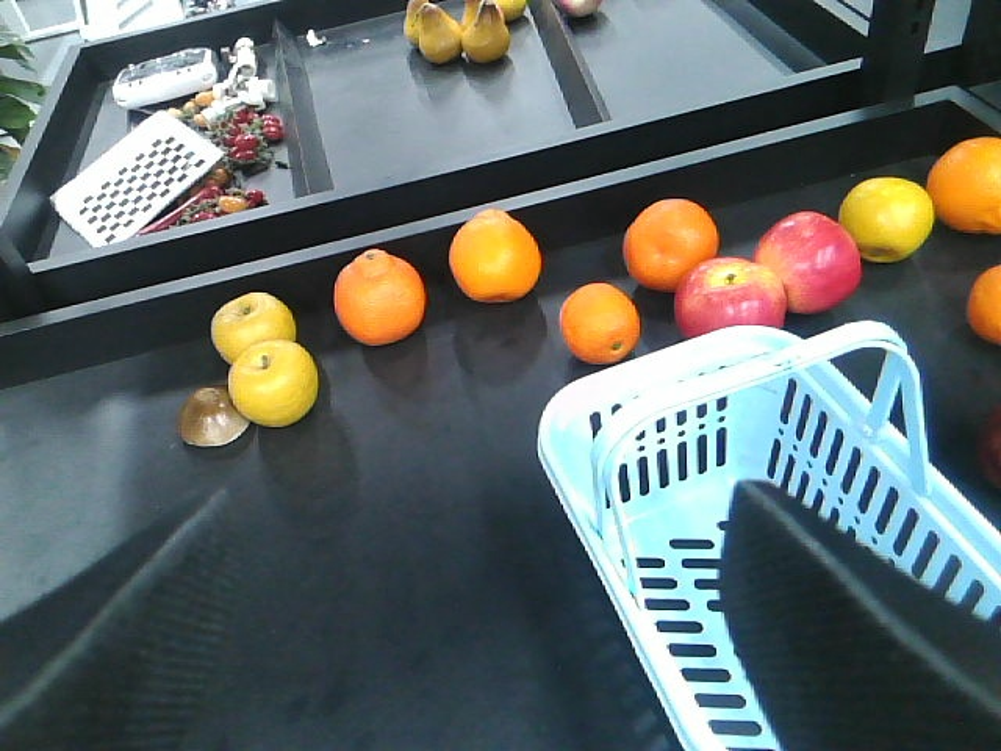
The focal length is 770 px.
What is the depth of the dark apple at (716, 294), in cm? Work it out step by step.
Actual size ≈ 8.9 cm
Endpoints: (675, 300), (782, 287)
Size in the image = √((782 − 675)² + (300 − 287)²) = 108 px
Distance from the camera = focal length × actual size / size in the image = 770 × 8.9 / 108 = 63.5 cm
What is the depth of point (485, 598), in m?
0.580
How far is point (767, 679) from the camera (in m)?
0.106
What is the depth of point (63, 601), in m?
0.083
